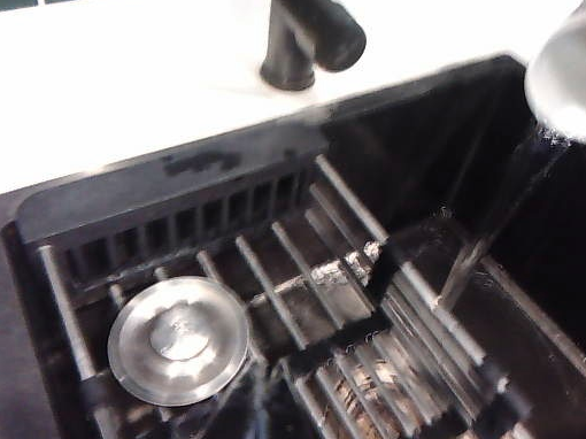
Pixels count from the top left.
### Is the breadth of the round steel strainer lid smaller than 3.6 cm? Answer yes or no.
no

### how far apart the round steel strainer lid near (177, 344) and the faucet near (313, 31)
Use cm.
around 22 cm

